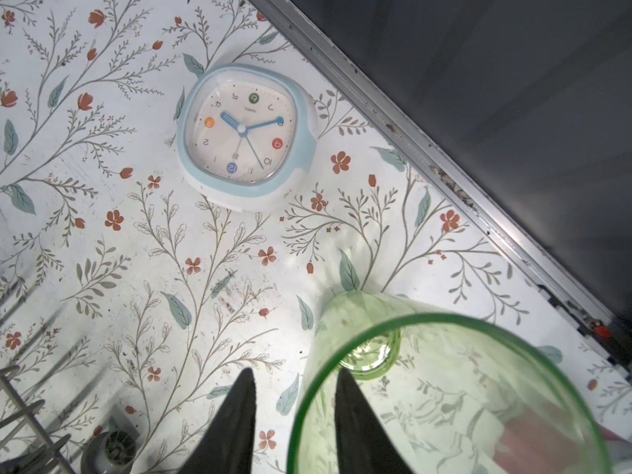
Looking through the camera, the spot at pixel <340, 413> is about 8 centimetres away.
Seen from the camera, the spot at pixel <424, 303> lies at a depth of 21 centimetres.
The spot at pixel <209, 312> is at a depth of 21 centimetres.
